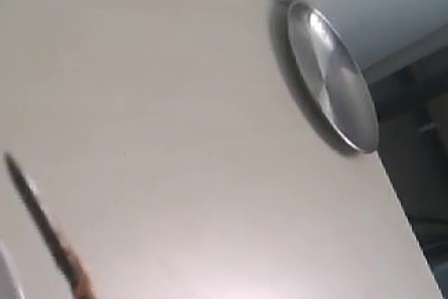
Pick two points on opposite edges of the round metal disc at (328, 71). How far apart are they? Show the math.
Real size ≈ 19.9 cm
Endpoints: (290, 4), (374, 151)
Size in the image = √((374 - 290)² + (151 - 4)²) = 169 px
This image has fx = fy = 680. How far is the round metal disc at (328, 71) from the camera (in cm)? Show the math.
Depth = focal length × real size / size in the image = 680 × 19.9 / 169 = 80.1 cm
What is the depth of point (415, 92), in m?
2.643
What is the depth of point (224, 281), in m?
0.488
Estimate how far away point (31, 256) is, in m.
0.353
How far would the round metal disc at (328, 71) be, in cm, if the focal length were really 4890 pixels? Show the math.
Depth = focal length × real size / size in the image = 4890 × 19.9 / 169 = 575.8 cm
